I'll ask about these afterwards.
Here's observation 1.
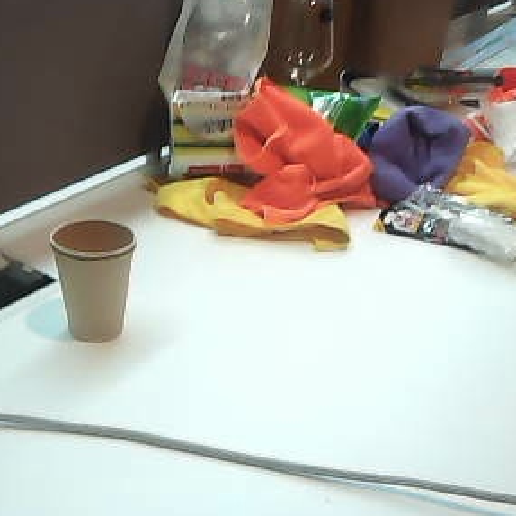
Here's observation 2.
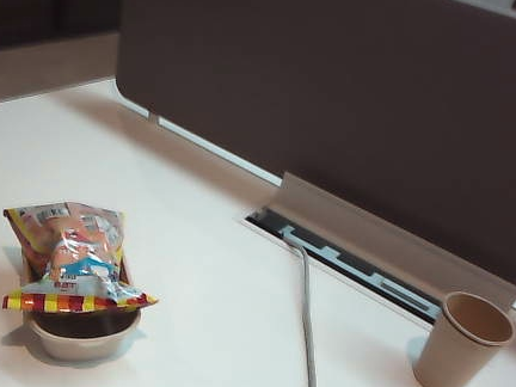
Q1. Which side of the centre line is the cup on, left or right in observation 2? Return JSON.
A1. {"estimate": "right"}

